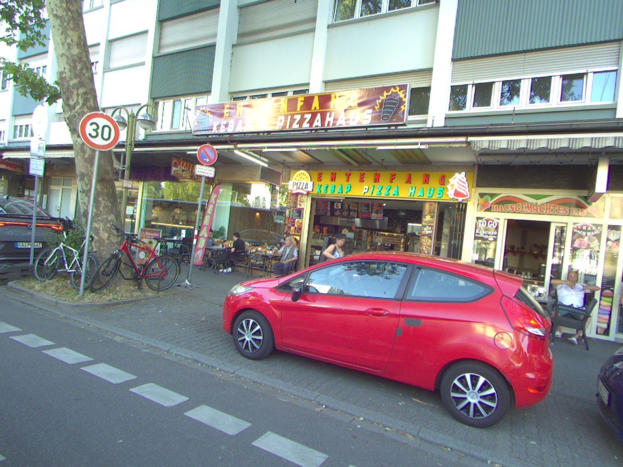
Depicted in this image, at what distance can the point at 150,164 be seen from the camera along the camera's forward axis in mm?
14366

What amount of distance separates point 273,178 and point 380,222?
601 cm

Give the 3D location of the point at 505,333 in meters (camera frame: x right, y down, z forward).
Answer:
(1.75, 0.87, 3.48)

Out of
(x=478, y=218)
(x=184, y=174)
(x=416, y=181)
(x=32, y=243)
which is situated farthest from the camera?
(x=184, y=174)

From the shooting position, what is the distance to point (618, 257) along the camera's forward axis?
7595 millimetres

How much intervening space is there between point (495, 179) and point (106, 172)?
7949 millimetres

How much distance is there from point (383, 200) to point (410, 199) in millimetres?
813

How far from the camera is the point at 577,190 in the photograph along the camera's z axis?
26.5 feet

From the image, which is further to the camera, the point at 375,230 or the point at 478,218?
the point at 375,230

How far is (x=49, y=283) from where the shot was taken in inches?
274

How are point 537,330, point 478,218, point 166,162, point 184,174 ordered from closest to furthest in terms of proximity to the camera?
point 537,330, point 478,218, point 184,174, point 166,162

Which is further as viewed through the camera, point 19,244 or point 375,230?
point 375,230

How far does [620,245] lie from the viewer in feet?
25.1

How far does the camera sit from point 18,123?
19.4m

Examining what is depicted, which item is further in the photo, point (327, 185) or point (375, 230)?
point (375, 230)

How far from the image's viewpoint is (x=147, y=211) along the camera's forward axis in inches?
580

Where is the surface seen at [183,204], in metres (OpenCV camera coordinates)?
(-7.28, -1.57, 21.75)

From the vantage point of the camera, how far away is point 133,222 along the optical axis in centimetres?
1665

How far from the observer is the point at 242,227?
13643 millimetres

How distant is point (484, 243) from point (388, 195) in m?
2.48

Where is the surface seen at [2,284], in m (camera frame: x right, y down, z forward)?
(-5.67, 0.90, 6.92)

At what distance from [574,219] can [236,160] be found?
8766mm

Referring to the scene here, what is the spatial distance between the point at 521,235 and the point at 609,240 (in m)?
5.44
